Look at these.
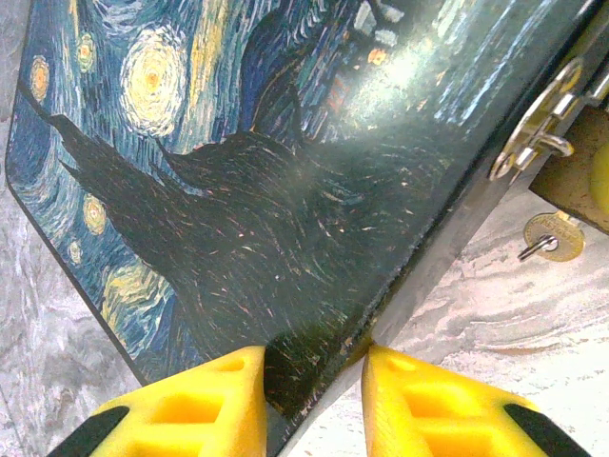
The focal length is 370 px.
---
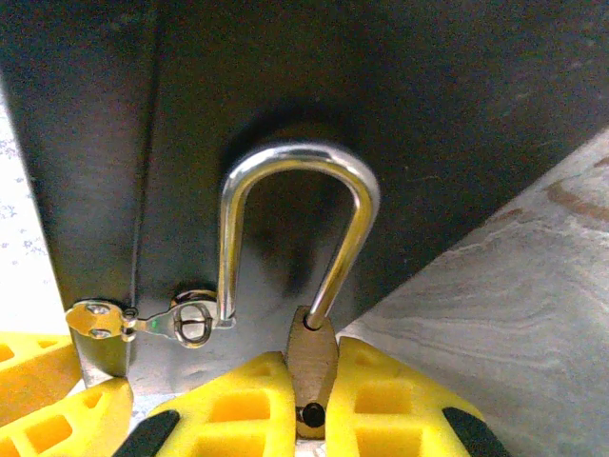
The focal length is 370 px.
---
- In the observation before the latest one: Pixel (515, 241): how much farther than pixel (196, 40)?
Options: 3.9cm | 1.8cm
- 3.9cm
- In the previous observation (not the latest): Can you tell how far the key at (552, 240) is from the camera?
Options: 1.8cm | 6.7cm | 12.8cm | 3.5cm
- 12.8cm
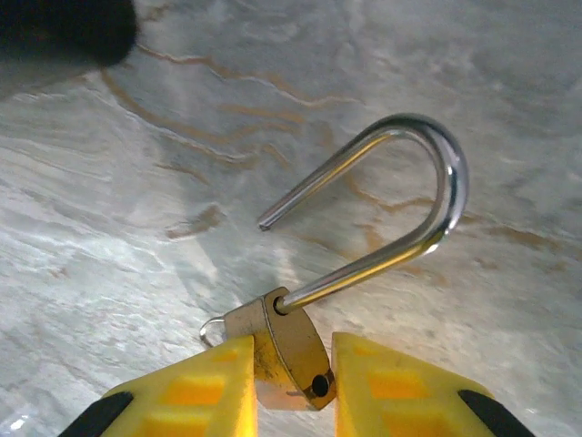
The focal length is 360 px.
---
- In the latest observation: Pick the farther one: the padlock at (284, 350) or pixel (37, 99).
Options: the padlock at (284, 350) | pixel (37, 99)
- pixel (37, 99)
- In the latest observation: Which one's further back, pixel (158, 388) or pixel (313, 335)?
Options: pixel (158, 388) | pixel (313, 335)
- pixel (313, 335)
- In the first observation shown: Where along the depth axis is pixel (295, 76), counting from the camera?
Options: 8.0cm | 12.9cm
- 8.0cm
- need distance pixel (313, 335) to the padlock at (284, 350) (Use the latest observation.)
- 1.1cm
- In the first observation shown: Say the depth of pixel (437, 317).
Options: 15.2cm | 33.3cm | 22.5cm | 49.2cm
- 15.2cm
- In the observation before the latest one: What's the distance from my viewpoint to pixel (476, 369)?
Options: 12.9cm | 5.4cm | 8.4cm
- 8.4cm
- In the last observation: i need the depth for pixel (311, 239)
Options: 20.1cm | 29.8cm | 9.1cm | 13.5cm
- 9.1cm
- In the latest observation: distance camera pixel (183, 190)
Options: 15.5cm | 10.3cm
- 10.3cm
